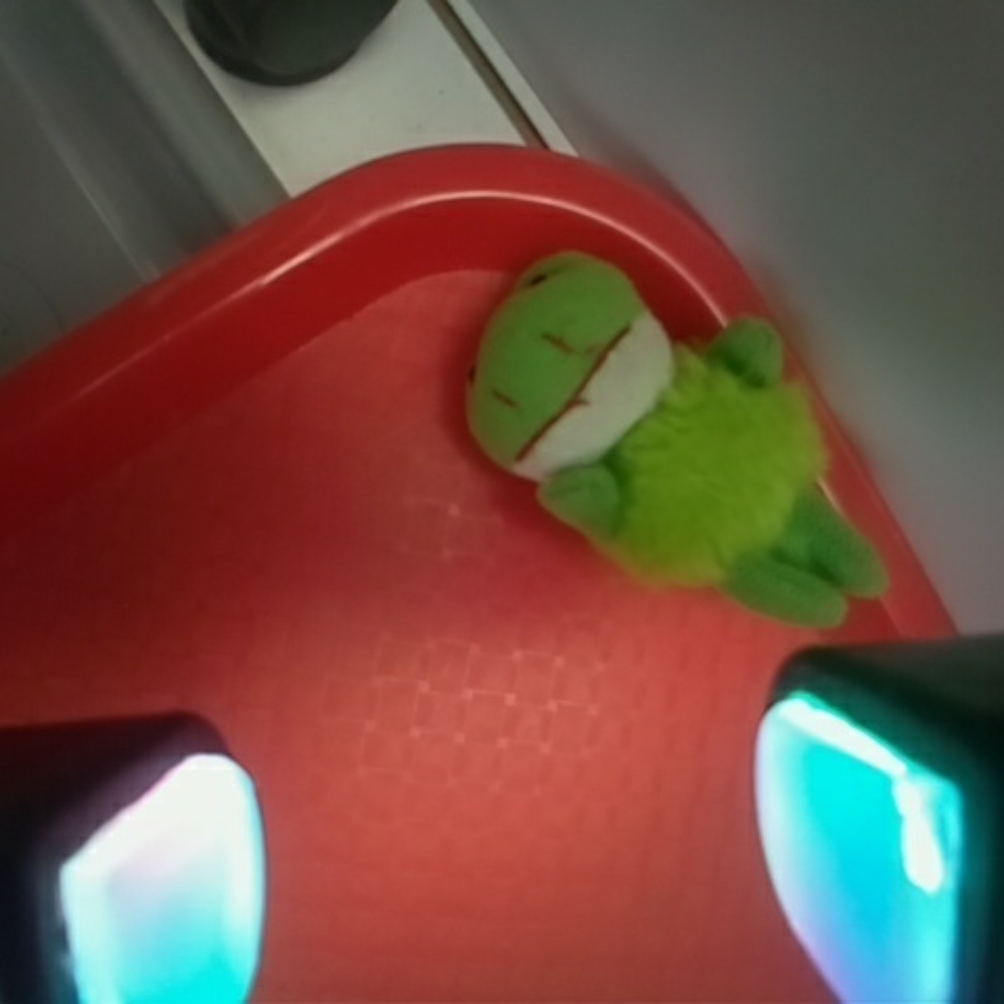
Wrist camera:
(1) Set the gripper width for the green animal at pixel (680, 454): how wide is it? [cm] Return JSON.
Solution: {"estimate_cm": 6.0}
